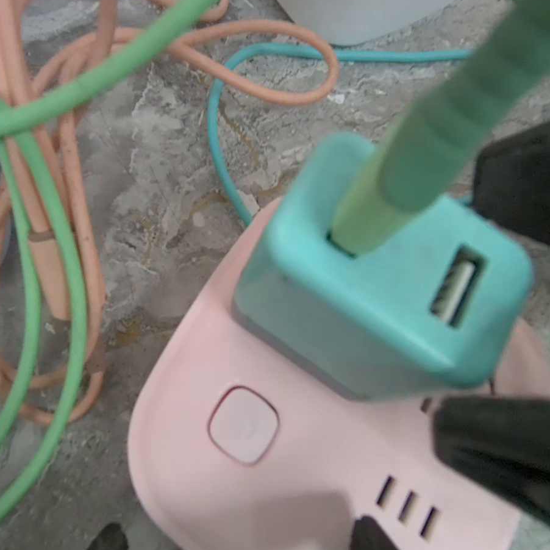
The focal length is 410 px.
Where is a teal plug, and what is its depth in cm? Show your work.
Location: (405, 302)
Edge pixels: (275, 213), (496, 364)
Apparent span = sqrt((496 - 275)^2 + (364 - 213)^2) = 268 px
Real span ≈ 3.9 cm
Distance = focal length * real span / apparent span = 410 * 3.9 / 268 = 6.0 cm
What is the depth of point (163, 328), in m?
0.133
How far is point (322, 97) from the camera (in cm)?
15.0
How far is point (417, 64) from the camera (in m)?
0.176
